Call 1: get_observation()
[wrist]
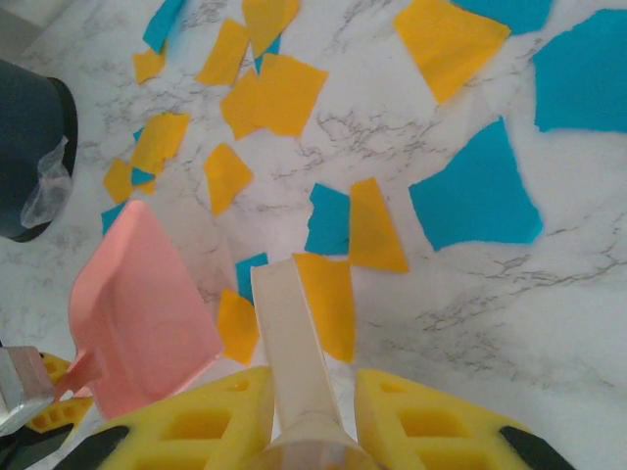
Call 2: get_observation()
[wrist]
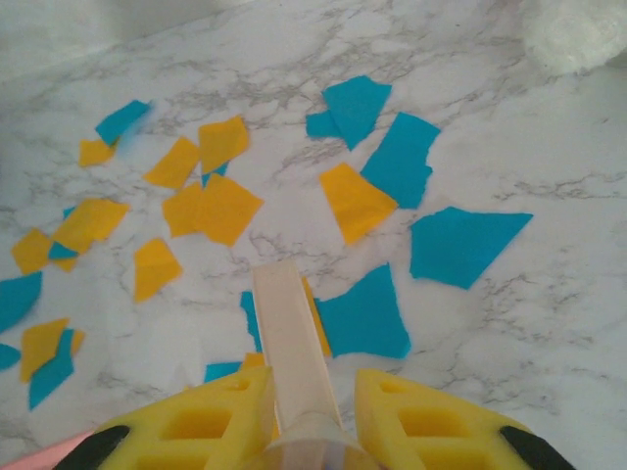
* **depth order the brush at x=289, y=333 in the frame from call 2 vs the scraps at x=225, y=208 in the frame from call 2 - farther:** the scraps
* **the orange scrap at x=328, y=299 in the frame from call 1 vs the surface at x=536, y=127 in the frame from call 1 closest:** the surface at x=536, y=127 in the frame from call 1
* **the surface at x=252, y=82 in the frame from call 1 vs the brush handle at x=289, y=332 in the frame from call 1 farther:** the surface at x=252, y=82 in the frame from call 1
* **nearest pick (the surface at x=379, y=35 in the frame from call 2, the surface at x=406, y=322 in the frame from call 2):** the surface at x=406, y=322 in the frame from call 2
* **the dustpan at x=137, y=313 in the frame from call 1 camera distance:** 309 mm
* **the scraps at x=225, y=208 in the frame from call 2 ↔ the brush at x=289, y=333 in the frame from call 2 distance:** 237 mm
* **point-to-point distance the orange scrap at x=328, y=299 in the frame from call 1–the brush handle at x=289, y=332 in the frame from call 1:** 117 mm
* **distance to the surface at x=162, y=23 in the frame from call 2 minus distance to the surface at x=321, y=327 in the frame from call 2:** 202 mm
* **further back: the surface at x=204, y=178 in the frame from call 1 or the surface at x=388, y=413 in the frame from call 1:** the surface at x=204, y=178 in the frame from call 1
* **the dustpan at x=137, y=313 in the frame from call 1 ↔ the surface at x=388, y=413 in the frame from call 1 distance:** 288 mm
